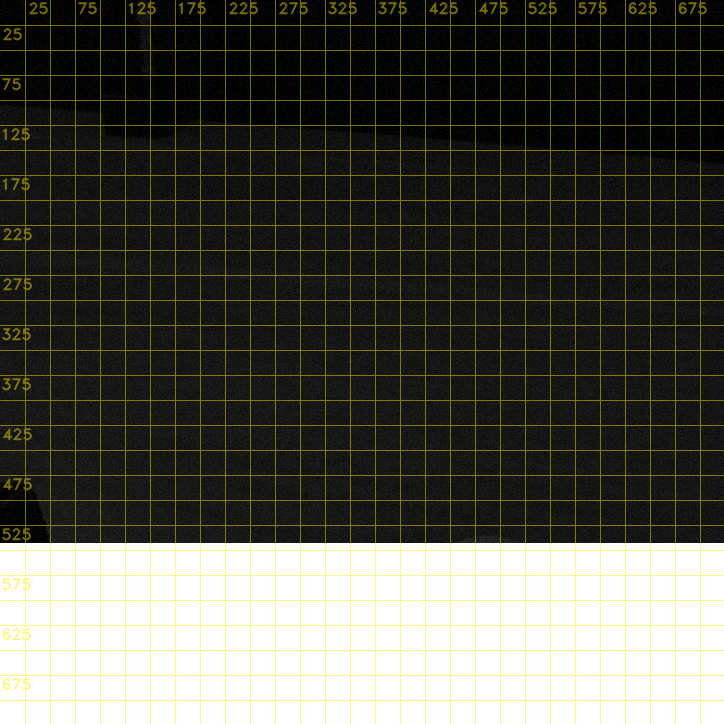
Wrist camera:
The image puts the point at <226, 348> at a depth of 0.366 m.
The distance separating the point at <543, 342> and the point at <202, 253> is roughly 0.209 m.
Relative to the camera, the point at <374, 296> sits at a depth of 0.411 m.
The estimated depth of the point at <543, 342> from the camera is 0.380 m.
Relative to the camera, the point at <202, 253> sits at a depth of 0.440 m.
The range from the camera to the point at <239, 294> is 0.407 m.
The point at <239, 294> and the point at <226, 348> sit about 0.048 m from each other.
